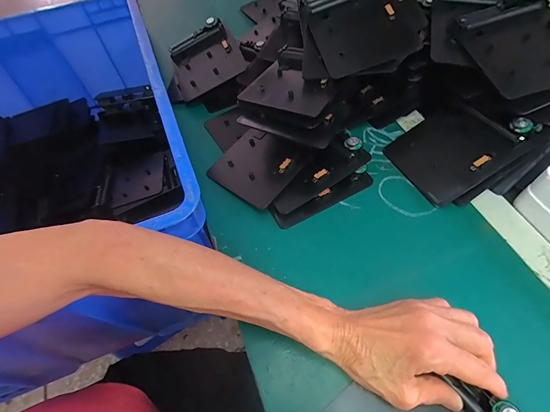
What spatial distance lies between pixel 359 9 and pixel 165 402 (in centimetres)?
57.4

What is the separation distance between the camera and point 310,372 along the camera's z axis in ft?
0.927

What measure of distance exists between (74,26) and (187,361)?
715mm

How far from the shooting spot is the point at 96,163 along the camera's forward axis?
2.072 feet

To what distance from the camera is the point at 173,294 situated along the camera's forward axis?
24.5cm

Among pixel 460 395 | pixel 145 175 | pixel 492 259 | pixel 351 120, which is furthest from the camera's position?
pixel 145 175

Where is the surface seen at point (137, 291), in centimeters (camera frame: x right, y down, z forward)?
(-10.6, 6.6, 24.1)

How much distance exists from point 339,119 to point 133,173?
0.421 meters

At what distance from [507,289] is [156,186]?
0.528 m

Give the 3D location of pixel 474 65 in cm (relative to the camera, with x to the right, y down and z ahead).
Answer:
(22.5, -15.8, 35.2)

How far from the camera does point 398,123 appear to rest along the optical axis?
1.474 ft

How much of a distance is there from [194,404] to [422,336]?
0.342 meters

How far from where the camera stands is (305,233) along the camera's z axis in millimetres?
363

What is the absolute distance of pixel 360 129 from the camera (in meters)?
0.442

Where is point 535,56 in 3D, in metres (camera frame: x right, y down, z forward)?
(0.288, -0.166, 0.347)

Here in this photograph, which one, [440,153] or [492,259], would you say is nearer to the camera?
[492,259]

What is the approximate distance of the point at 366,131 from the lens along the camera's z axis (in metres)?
0.443

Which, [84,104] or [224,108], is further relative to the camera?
[84,104]

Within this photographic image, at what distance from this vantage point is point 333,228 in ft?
1.201

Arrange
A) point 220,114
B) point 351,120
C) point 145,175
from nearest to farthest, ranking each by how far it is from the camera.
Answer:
point 351,120 < point 220,114 < point 145,175

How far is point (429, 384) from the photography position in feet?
0.811

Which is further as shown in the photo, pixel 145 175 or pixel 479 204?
pixel 145 175

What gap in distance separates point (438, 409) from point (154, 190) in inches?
19.73
